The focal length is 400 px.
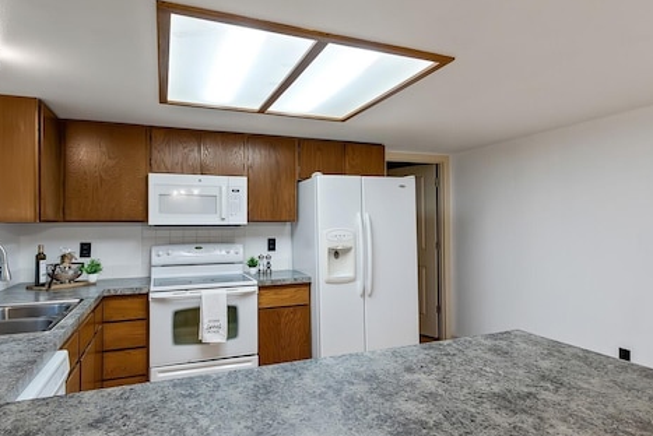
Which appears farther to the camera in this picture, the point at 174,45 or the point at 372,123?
the point at 372,123

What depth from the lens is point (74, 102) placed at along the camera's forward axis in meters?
2.53

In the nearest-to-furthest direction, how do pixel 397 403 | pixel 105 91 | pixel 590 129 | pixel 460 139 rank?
pixel 397 403, pixel 105 91, pixel 590 129, pixel 460 139

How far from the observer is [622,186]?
2.63m

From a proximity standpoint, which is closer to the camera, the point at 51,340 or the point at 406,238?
the point at 51,340

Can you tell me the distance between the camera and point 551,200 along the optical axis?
3.16m

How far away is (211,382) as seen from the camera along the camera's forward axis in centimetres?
105

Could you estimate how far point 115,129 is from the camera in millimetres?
3026

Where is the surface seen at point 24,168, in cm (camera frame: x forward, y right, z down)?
(241, -174, -29)

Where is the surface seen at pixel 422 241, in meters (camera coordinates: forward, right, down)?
(4.70, 1.17, 0.28)

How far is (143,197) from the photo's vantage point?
308cm

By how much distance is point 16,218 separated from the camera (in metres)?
2.41

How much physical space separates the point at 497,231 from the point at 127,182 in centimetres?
323

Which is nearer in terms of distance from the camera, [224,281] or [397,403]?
[397,403]

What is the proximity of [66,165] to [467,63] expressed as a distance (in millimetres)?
2766

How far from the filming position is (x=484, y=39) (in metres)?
1.60

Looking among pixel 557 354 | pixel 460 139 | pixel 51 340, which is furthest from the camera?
pixel 460 139

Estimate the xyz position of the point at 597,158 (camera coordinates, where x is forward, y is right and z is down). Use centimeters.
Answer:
(279, 199, -43)

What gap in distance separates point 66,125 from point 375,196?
91.3 inches

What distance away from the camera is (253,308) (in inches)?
118

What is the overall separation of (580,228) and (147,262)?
11.3 feet

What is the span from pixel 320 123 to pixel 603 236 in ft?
7.29

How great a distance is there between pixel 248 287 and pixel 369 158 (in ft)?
5.45
